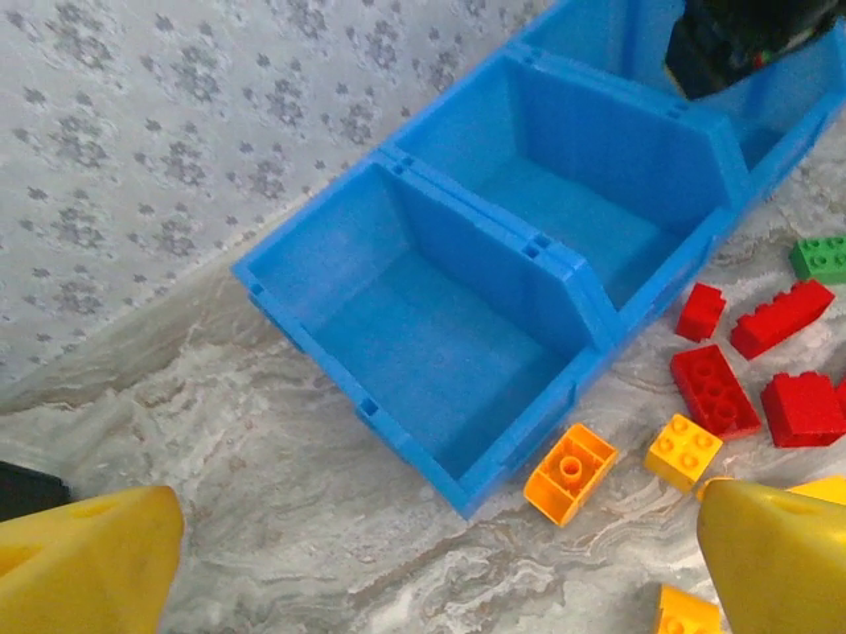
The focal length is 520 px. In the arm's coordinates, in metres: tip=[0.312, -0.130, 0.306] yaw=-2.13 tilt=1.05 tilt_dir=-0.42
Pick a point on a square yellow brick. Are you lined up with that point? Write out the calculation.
Square yellow brick: pixel (682, 449)
Where the gripper would land, going straight down: (545, 621)
Offset right in the image ≈ 0.097 m
Offset up in the image ≈ 0.089 m
Image right, in the arm's axes = (cos(yaw), sin(yaw)) = (cos(-2.13), sin(-2.13)) = (-0.531, -0.848)
Image up, in the arm's axes = (-sin(yaw), cos(yaw)) = (0.848, -0.531)
Move = offset right × image right + offset up × image up = 0.097 × (-0.531, -0.848) + 0.089 × (0.848, -0.531) = (0.024, -0.130) m
Goal = tip + move = (0.312, -0.130) + (0.024, -0.130) = (0.336, -0.260) m
Distance to move = √(0.024² + (-0.130)²) = 0.132 m
Lined up (within 0.02 m)? 0.132 ≥ 0.02, so no
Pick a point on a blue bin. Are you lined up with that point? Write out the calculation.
Blue bin: pixel (473, 271)
Where the gripper would land, going straight down: (545, 621)
Offset right in the image ≈ -0.025 m
Offset up in the image ≈ 0.244 m
Image right, in the arm's axes = (cos(yaw), sin(yaw)) = (cos(-2.13), sin(-2.13)) = (-0.531, -0.848)
Image up, in the arm's axes = (-sin(yaw), cos(yaw)) = (0.848, -0.531)
Move = offset right × image right + offset up × image up = -0.025 × (-0.531, -0.848) + 0.244 × (0.848, -0.531) = (0.220, -0.108) m
Goal = tip + move = (0.312, -0.130) + (0.220, -0.108) = (0.532, -0.238) m
Distance to move = √(0.220² + (-0.108)²) = 0.245 m
Lined up (within 0.02 m)? 0.245 ≥ 0.02, so no
